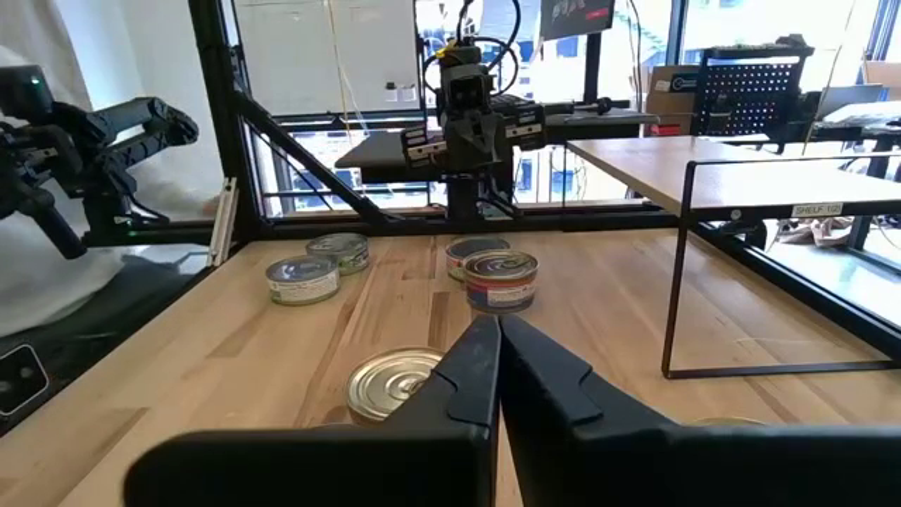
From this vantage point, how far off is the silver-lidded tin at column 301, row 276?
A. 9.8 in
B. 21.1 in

B

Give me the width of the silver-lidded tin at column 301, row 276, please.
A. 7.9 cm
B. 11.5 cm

A

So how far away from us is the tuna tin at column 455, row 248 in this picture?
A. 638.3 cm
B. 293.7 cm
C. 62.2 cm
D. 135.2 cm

C

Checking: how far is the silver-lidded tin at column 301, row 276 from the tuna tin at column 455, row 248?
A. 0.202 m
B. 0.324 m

A

